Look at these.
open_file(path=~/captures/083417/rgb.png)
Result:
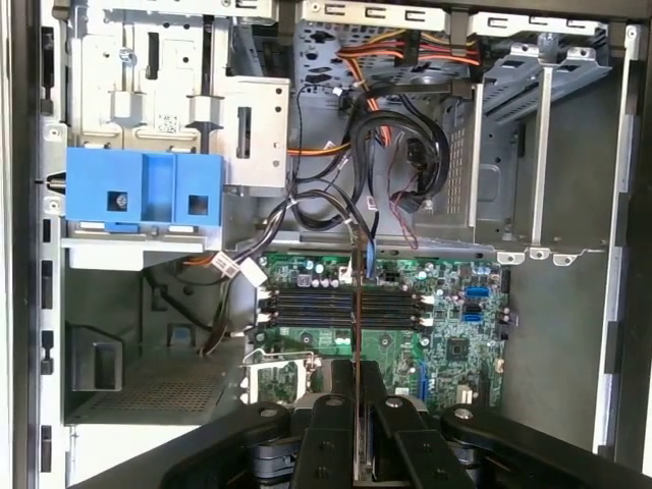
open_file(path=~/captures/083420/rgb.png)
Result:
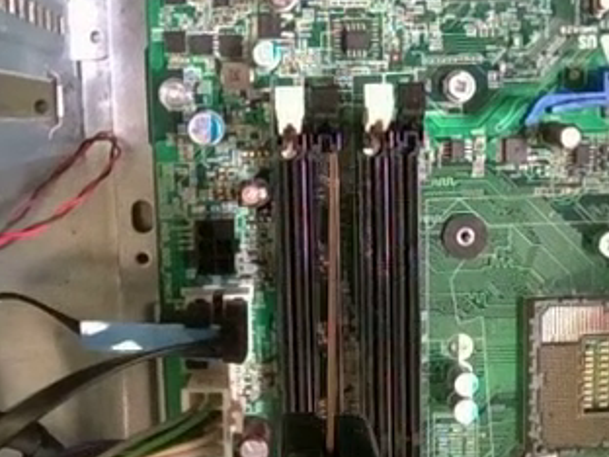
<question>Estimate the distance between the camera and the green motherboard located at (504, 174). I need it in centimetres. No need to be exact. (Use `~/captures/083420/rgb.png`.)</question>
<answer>Maybe 20 cm.</answer>
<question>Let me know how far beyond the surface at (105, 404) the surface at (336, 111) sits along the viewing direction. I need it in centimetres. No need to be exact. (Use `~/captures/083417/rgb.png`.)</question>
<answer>The gap is 12 cm.</answer>
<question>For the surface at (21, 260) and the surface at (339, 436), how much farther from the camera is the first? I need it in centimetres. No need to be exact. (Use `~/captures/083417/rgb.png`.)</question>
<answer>12 cm more distance.</answer>
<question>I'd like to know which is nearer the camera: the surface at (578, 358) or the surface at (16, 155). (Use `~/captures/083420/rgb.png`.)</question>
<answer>The surface at (16, 155), I think.</answer>
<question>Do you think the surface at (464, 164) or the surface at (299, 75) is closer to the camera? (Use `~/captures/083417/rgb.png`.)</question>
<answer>Closer: the surface at (464, 164)</answer>
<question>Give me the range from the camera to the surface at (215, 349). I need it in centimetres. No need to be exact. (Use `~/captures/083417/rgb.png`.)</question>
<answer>That's 37 cm.</answer>
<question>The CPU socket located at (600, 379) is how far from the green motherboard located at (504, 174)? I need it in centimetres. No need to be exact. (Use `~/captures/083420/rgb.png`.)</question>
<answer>Just about 6 cm.</answer>
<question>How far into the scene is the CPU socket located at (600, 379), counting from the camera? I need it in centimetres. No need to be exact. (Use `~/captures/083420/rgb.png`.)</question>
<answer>Close to 21 cm.</answer>
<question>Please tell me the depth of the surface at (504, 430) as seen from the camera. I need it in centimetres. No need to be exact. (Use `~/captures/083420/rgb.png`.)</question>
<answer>Approximately 21 cm.</answer>
